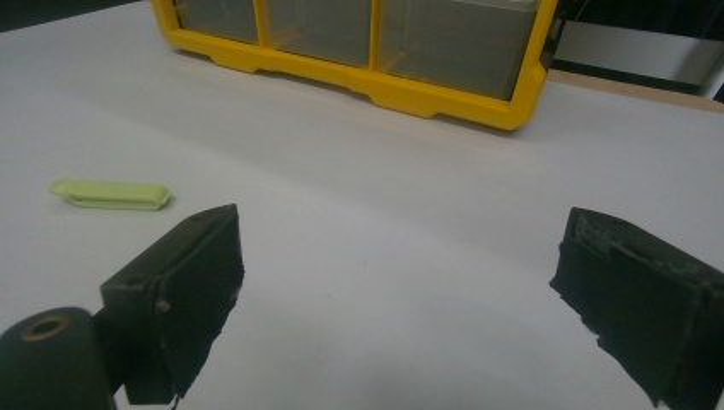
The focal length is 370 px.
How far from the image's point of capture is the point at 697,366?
0.200 feet

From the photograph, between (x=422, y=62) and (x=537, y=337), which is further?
(x=422, y=62)

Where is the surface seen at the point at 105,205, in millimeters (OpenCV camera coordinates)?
(-153, 1, 220)

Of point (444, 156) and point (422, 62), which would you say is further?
point (422, 62)

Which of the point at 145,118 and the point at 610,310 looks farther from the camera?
the point at 145,118

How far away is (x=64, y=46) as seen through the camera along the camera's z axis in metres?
0.427

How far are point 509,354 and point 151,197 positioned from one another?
206 mm

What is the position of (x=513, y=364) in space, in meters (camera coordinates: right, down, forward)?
(0.064, 0.068, 0.156)

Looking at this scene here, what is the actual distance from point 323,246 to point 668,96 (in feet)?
1.230

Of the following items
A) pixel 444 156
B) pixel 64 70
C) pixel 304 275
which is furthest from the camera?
pixel 64 70

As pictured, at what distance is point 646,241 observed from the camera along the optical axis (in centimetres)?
7.2

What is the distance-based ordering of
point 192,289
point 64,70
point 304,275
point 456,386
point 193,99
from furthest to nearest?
1. point 64,70
2. point 193,99
3. point 304,275
4. point 456,386
5. point 192,289

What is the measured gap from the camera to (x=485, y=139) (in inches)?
11.56

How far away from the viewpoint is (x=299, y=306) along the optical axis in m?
0.175

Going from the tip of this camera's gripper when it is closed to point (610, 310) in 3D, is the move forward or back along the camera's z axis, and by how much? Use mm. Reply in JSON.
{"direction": "back", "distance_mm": 37}

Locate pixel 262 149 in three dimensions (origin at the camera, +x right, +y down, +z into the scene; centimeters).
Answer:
(-7.4, -4.1, 27.6)

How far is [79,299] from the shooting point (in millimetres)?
174

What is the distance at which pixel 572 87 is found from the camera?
371 millimetres

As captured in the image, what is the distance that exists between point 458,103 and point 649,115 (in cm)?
18.5

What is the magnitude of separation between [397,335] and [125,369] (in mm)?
121

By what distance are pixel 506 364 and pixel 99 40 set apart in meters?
0.547

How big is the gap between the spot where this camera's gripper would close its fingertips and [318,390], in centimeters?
8.0

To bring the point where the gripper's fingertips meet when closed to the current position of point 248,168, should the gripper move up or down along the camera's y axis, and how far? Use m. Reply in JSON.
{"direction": "up", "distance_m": 0.032}

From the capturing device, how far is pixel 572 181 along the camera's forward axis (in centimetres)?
25.4

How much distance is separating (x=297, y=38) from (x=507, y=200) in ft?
0.786

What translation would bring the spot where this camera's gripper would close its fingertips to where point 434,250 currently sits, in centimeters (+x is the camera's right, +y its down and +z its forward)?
(3.1, 1.9, 9.2)

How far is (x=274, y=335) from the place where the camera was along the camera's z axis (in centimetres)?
16.4
